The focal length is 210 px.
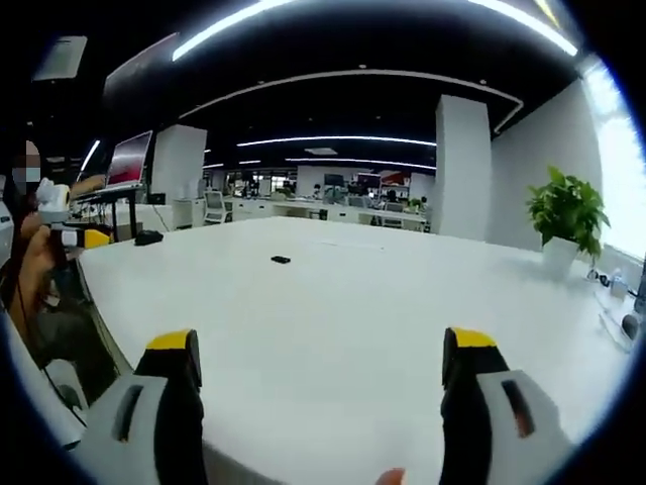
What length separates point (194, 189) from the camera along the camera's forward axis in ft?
12.237

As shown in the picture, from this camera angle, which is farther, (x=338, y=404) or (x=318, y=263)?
(x=318, y=263)

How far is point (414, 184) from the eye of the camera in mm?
4865

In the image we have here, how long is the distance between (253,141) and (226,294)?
5713mm

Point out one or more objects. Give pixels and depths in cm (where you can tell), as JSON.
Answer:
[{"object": "person", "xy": [40, 273]}, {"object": "white table", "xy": [333, 303], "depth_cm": 30.2}, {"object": "buckle", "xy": [281, 260], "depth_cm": 50.8}]

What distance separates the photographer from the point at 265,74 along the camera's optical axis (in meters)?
2.475

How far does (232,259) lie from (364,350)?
0.381 meters

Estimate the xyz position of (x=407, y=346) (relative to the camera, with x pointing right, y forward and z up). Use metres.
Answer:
(0.093, 0.199, -0.114)

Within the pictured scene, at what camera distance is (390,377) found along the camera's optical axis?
5.95 inches

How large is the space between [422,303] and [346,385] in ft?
0.722

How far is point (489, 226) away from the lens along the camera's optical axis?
8.721 feet

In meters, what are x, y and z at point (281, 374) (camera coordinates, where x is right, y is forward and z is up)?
(-0.034, 0.150, -0.111)

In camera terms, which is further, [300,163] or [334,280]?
[300,163]

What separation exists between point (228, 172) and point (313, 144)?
2.577m

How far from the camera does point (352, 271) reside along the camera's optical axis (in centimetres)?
47.0

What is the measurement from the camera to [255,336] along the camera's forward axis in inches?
7.81

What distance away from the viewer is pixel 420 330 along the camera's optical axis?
229mm

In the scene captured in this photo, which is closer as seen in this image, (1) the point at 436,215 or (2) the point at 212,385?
(2) the point at 212,385
